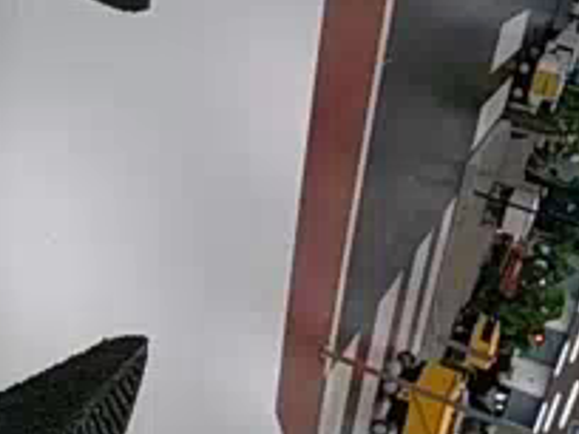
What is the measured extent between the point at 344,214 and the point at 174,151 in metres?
3.075

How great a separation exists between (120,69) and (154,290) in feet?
0.581

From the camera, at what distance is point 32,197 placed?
1.145 feet

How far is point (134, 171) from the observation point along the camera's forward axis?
414 millimetres

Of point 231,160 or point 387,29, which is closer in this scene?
point 231,160

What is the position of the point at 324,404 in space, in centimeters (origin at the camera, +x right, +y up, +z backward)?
(25.9, -127.0, -429.1)

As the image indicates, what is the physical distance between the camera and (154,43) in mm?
388

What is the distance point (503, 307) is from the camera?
8.856 m

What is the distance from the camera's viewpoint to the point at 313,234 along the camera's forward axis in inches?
126.65

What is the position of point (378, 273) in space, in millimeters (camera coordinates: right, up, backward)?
(665, -415, -4504)

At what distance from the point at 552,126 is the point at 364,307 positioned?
5075mm

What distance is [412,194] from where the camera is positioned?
4648 mm

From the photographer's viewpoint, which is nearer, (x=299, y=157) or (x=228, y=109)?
(x=228, y=109)

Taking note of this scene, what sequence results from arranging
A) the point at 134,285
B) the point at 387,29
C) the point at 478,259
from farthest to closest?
the point at 478,259 > the point at 387,29 > the point at 134,285

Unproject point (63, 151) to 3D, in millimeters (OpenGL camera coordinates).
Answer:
(-119, 36, -355)

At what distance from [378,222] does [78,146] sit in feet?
12.530

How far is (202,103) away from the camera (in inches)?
17.79

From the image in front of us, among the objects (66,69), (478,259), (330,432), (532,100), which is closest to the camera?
(66,69)

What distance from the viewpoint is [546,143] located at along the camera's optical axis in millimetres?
8314

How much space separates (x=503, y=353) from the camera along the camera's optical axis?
346.96 inches

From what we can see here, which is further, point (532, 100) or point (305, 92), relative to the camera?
point (532, 100)

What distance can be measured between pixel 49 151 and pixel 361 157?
3139mm

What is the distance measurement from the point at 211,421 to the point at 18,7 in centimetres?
46.2
